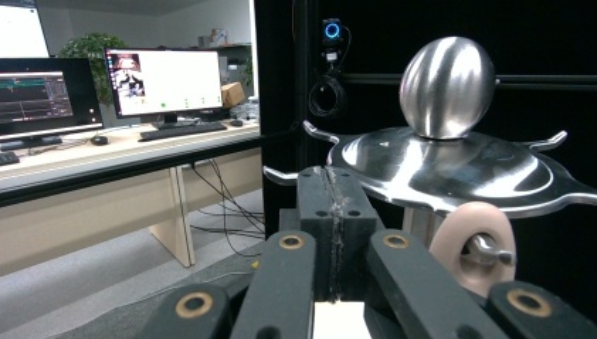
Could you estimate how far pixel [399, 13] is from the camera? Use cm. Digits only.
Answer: 107.9
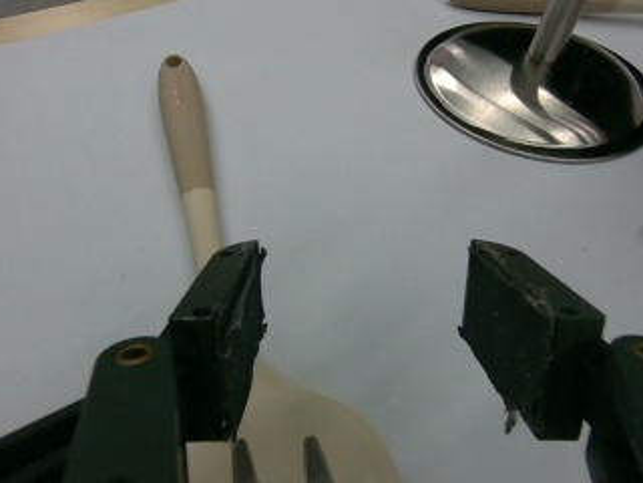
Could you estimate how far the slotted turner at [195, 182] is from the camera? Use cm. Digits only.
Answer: 19.8
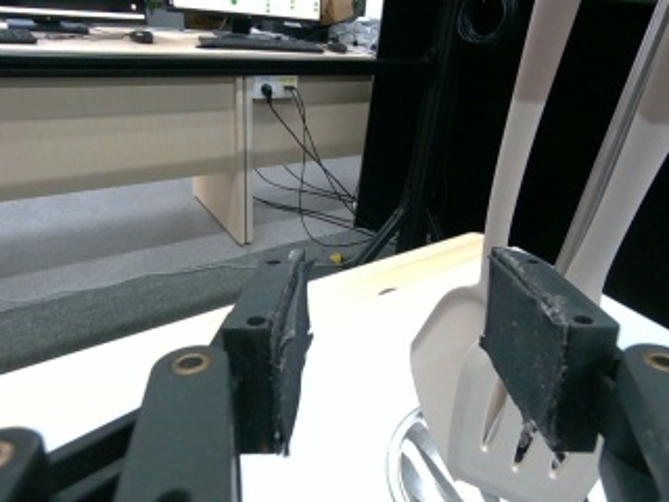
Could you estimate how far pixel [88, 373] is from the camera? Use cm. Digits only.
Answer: 40.5
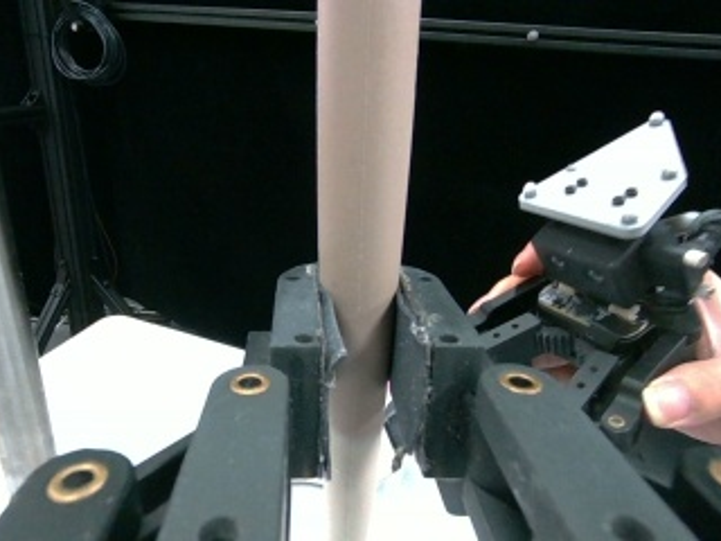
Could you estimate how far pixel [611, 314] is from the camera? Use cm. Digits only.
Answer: 21.7
